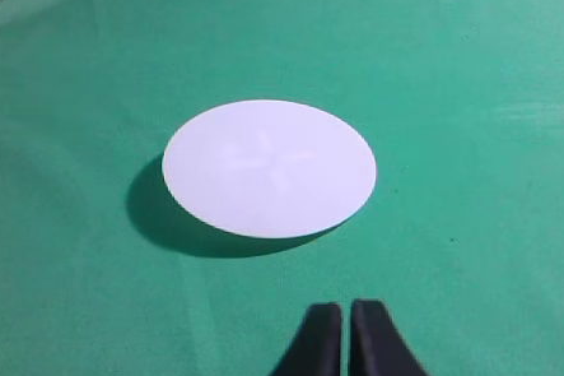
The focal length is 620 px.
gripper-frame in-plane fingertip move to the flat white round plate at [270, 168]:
0.040 metres left, 0.041 metres down
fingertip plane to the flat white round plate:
0.221 metres
